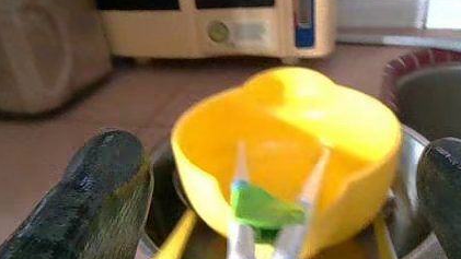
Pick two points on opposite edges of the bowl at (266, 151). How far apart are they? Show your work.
True span ≈ 10.8 cm
Edges: (177, 121), (386, 193)
Span in pixels = √((386 - 177)² + (193 - 121)²) = 221 px
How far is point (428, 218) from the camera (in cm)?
10.1
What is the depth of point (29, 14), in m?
0.319
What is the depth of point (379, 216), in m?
0.206
